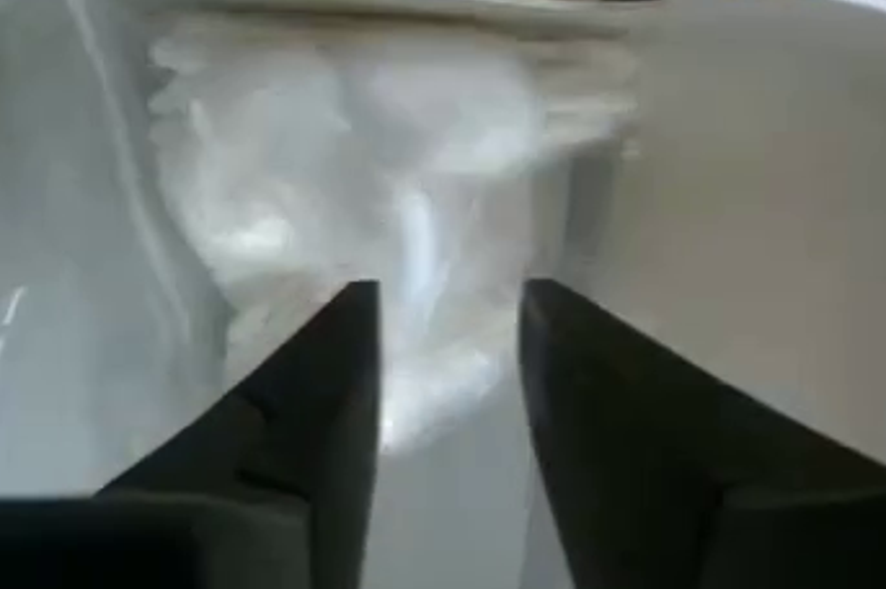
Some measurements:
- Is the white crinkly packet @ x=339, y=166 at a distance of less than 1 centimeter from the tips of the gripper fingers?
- no
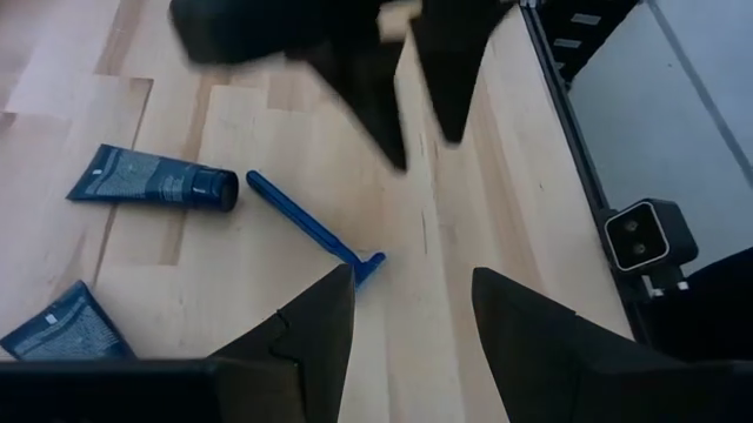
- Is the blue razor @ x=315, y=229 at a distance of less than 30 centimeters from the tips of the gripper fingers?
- yes
